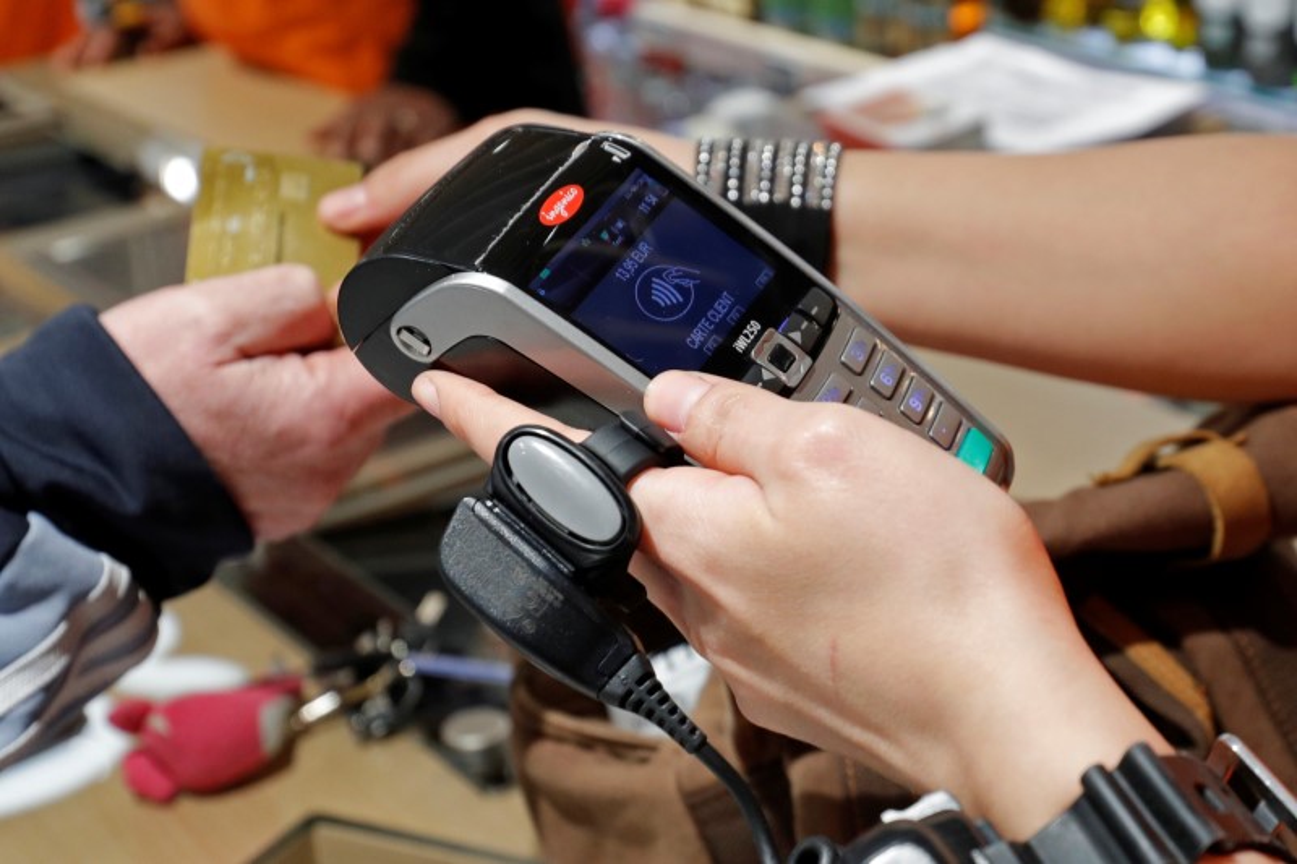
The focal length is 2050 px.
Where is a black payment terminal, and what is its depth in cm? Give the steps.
Position in the image: (621, 295)
Edge pixels: (378, 242), (1005, 441)
Size in the image = sqrt((1005 - 378)**2 + (441 - 242)**2) = 658 px
Physical size ~ 16.2 cm
Depth = focal length * physical size / size in the image = 2050 * 16.2 / 658 = 50.5 cm
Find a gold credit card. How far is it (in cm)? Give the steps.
Position in the image: (266, 214)
Edge pixels: (190, 218), (357, 240)
Size in the image = sqrt((357 - 190)**2 + (240 - 218)**2) = 168 px
Physical size ~ 5.0 cm
Depth = focal length * physical size / size in the image = 2050 * 5.0 / 168 = 61.0 cm
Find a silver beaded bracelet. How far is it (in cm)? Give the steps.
Position in the image: (777, 187)
Edge pixels: (699, 140), (830, 221)
Size in the image = sqrt((830 - 699)**2 + (221 - 140)**2) = 154 px
Physical size ~ 4.7 cm
Depth = focal length * physical size / size in the image = 2050 * 4.7 / 154 = 62.6 cm
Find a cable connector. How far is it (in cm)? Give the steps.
Position in the image: (650, 702)
Edge pixels: (616, 671), (702, 746)
Size in the image = sqrt((702 - 616)**2 + (746 - 671)**2) = 114 px
Physical size ~ 2.6 cm
Depth = focal length * physical size / size in the image = 2050 * 2.6 / 114 = 46.8 cm
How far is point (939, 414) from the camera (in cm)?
53.1
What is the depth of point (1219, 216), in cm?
58.8
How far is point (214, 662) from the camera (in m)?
0.712
